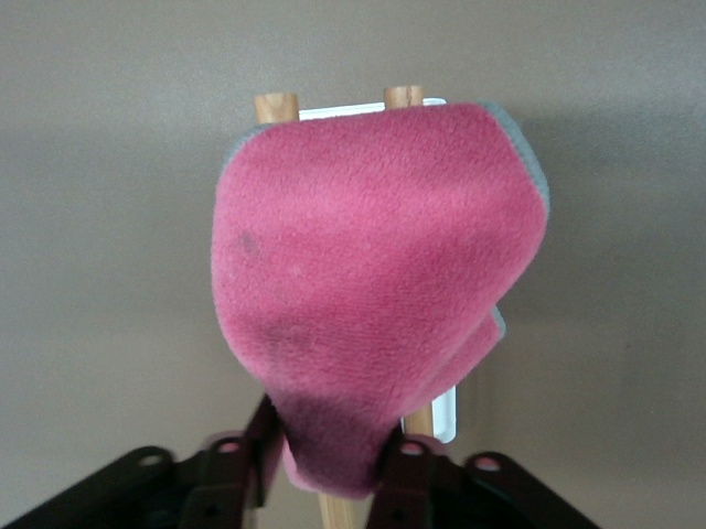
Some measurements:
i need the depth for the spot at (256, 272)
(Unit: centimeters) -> 13 cm
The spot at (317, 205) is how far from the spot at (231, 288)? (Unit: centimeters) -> 4 cm
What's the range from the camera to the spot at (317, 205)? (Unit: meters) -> 0.12 m
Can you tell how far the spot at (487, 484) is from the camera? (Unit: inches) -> 4 in
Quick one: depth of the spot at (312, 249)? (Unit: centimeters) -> 12 cm
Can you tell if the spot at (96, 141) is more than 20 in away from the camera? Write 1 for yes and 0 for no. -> 0
